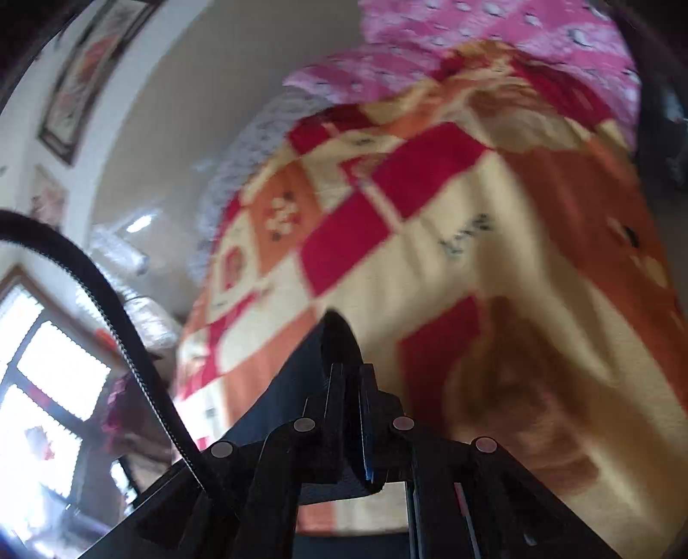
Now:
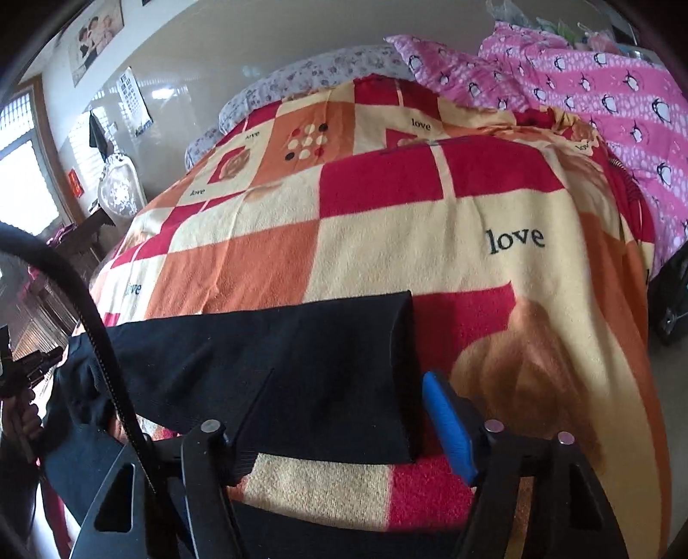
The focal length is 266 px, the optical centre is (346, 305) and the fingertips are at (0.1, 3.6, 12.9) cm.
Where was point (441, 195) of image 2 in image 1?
[392, 231]
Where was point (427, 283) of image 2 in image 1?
[411, 322]
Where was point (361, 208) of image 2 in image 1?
[339, 277]
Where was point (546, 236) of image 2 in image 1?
[491, 215]
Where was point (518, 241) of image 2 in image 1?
[469, 236]
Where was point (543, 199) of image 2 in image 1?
[475, 176]
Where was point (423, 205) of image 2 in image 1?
[383, 249]
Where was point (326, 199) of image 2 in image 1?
[312, 279]
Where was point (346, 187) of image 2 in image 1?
[322, 261]
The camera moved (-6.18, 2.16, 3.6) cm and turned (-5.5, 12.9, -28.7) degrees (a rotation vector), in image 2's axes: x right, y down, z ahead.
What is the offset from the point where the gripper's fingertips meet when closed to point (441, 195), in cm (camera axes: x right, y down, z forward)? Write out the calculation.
Same point in image 1: (392, 231)
Lens distortion: too large to triangulate
Depth ≈ 22.3 cm
Right of the camera ≈ 9.0 cm
Down from the camera ≈ -10.3 cm
From the fingertips = (right, down, depth) - fingertips = (9.0, -10.3, 22.3) - (0.1, 3.6, 12.9) = (8.9, -13.9, 9.4) cm
Is that point where the fingertips would close? no
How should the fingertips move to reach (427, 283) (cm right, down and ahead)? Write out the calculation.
Same point in image 1: (411, 322)
Lens distortion: small
With the camera's turn undone = (411, 322) rotated by (5.5, -12.9, 28.7) degrees = (343, 311)
Shift in x = 343 - 427 = -84 px
Pixels from centre = 343 - 346 = -3 px
Depth = (focal length * move right - pixels from centre * move ahead) / shift = (266 * (-6.18) - (-3) * 3.6) / (-84) = (-1643.88 - (-10.8)) / (-84) = -1633.08 / (-84) = 19.4 cm
Right of the camera ≈ 6.1 cm
Down from the camera ≈ -1.6 cm
From the fingertips = (right, down, depth) - fingertips = (6.1, -1.6, 19.4) - (0.1, 3.6, 12.9) = (6.0, -5.2, 6.5) cm
Is that point where the fingertips would close? no
